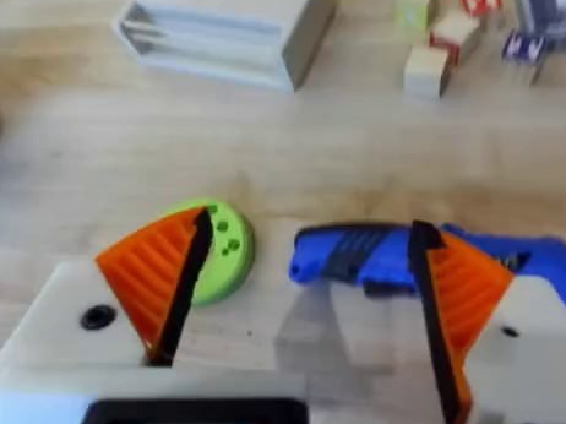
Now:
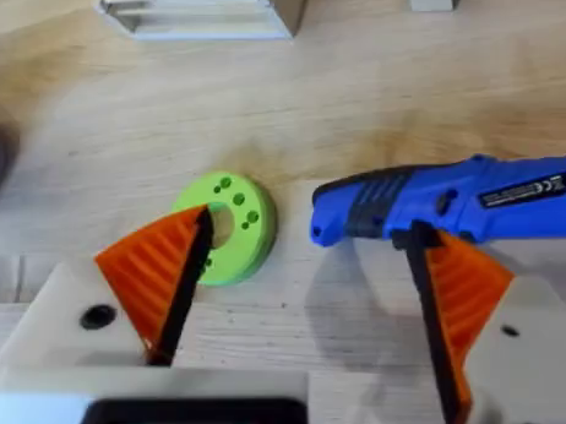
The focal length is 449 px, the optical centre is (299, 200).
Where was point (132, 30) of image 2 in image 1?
[142, 53]
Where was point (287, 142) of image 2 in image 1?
[275, 183]
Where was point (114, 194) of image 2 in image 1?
[93, 202]
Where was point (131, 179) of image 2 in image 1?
[114, 191]
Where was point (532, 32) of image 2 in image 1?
[502, 129]
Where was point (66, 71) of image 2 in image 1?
[65, 77]
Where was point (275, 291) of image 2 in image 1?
[242, 320]
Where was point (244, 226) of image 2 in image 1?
[224, 252]
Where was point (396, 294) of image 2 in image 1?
[356, 338]
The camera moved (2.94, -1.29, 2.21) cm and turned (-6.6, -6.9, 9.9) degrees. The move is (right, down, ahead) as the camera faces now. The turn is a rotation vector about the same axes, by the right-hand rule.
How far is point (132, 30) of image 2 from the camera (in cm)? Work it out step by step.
In image 1: (142, 53)
Lens distortion: small
Corrected for the turn = (142, 53) rotated by (6.6, 6.9, -9.9) degrees = (168, 26)
Parallax in x = 168 − 132 = 36 px
Pixels from centre = 168 − 299 = -131 px
Depth = (focal length × move right − pixels from centre × move ahead) ÷ parallax = (449 × 2.94 − (-131) × 2.21) ÷ 36 = (1320.06 − (-289.51)) ÷ 36 = 1609.57 ÷ 36 = 44.7 cm
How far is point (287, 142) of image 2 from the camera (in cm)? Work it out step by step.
In image 1: (275, 183)
Lens distortion: small
Corrected for the turn = (275, 183) rotated by (6.6, 6.9, -9.9) degrees = (322, 131)
Parallax in x = 322 − 287 = 35 px
Pixels from centre = 322 − 299 = 23 px
Depth = (focal length × move right − pixels from centre × move ahead) ÷ parallax = (449 × 2.94 − 23 × 2.21) ÷ 35 = (1320.06 − 50.83) ÷ 35 = 1269.23 ÷ 35 = 36.3 cm
